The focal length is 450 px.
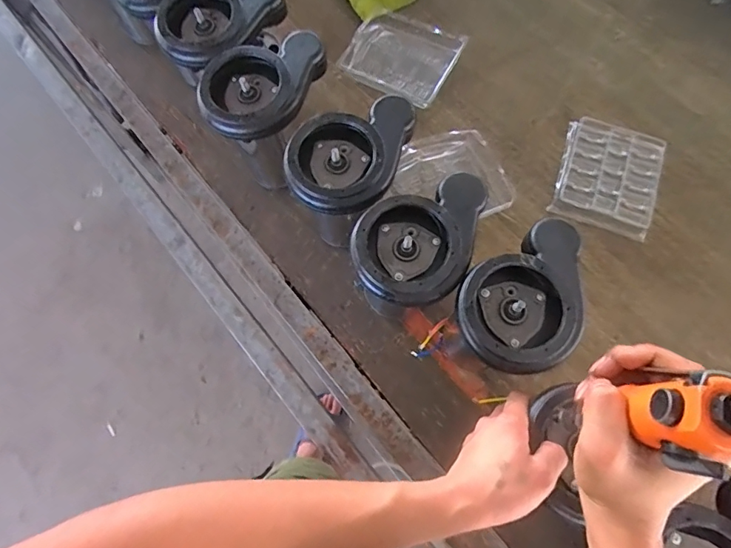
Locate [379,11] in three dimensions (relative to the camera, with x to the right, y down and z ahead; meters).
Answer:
(0.025, -0.477, 0.823)

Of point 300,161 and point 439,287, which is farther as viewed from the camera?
point 300,161

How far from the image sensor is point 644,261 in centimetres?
65.3

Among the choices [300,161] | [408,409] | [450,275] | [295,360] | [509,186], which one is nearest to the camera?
[450,275]

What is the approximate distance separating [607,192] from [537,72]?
0.260 m

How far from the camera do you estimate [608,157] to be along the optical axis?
685 mm

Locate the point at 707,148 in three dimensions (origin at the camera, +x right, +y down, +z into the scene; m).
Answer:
(0.554, -0.203, 0.732)

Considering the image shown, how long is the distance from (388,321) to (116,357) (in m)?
1.155

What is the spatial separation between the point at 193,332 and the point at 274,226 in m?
0.875

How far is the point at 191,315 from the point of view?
1.422 meters

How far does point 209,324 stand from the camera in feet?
4.635

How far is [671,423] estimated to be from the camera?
237 millimetres

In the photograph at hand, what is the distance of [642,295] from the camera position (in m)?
0.632

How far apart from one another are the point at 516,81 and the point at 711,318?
1.550 ft

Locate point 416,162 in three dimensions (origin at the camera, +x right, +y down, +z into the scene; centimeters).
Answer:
(8.0, -17.4, 70.6)

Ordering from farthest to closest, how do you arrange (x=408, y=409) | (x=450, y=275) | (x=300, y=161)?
(x=408, y=409) → (x=300, y=161) → (x=450, y=275)

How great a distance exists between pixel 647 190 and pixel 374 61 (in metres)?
0.493

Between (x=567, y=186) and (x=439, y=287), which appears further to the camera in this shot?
(x=567, y=186)

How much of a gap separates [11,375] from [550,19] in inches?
68.74

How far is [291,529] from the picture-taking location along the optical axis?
0.300 metres

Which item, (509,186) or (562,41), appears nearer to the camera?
(509,186)

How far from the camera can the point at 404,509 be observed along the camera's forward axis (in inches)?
12.88

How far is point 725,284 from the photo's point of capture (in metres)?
0.644
